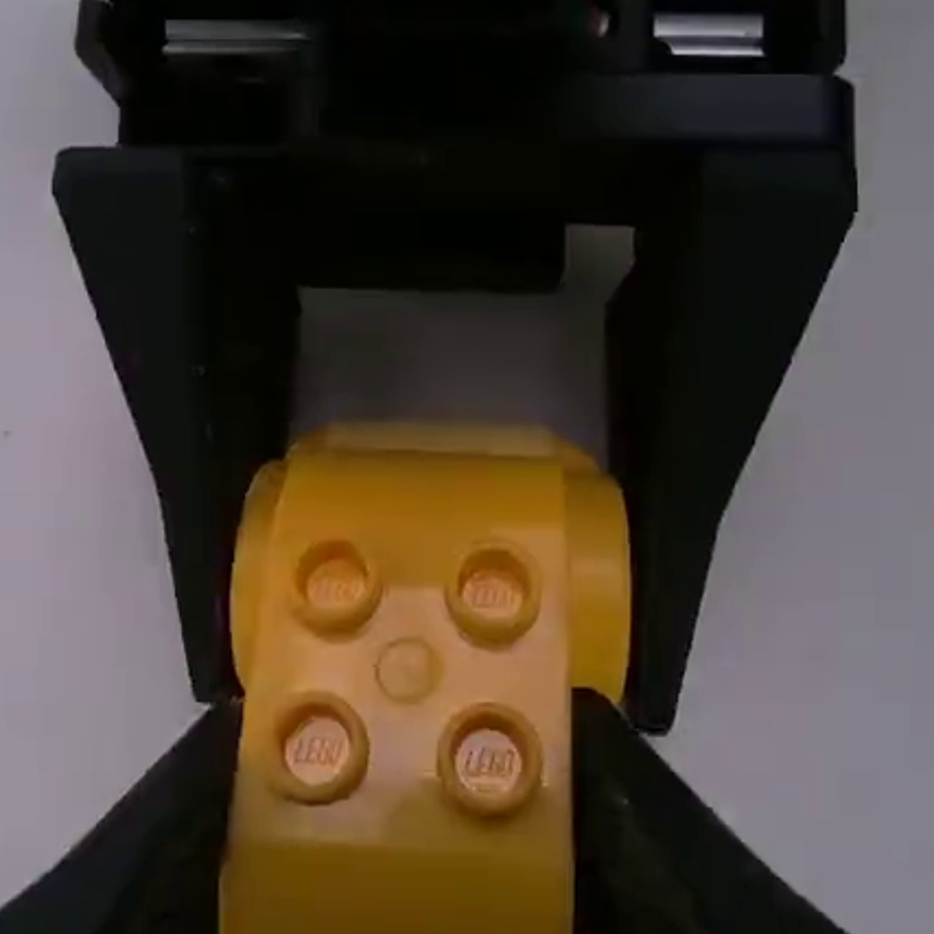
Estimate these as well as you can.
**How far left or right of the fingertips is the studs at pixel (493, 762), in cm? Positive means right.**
+0.8

